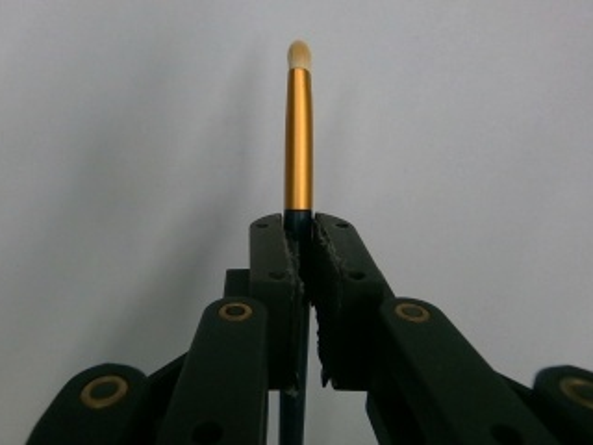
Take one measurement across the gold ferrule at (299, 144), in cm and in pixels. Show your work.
Physical size ≈ 3.3 cm
Edges: (299, 69), (299, 208)
Size in the image = 208 - 69 = 139 px
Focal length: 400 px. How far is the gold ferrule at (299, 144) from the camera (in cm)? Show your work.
Depth = focal length * physical size / size in the image = 400 * 3.3 / 139 = 9.5 cm
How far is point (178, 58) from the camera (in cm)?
15.1
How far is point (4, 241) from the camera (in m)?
0.141
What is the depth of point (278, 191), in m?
0.149
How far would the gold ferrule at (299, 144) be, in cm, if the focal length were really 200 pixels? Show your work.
Depth = focal length * physical size / size in the image = 200 * 3.3 / 139 = 4.7 cm
